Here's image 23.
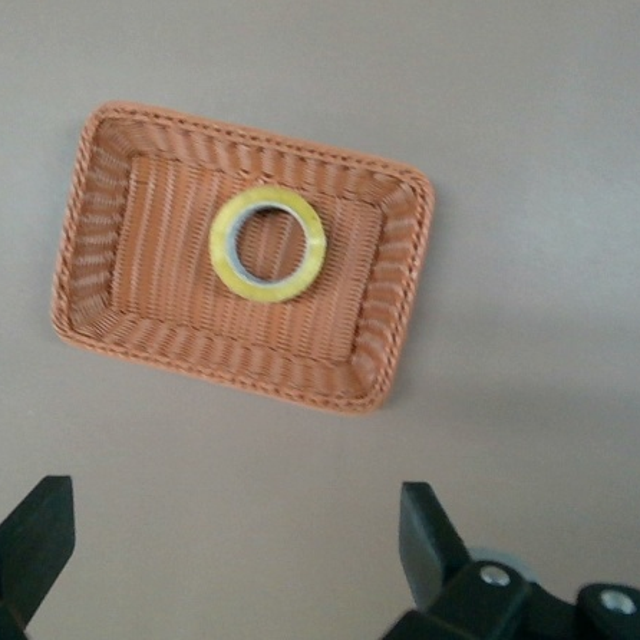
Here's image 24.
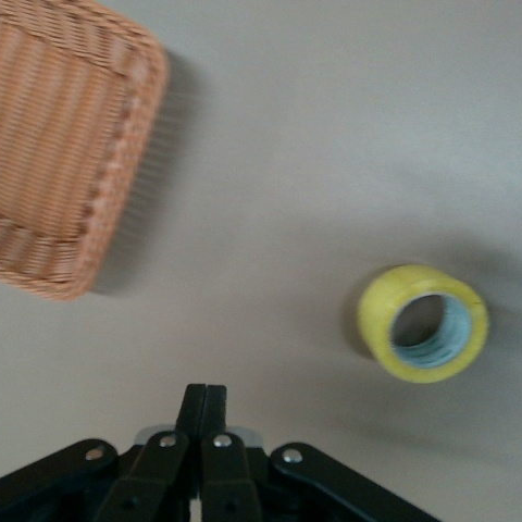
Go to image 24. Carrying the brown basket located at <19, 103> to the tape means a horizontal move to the right in the frame.
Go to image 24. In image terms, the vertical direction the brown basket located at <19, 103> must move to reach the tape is down.
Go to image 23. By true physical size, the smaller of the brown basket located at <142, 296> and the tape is the tape.
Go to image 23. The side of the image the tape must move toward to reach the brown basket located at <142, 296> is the left.
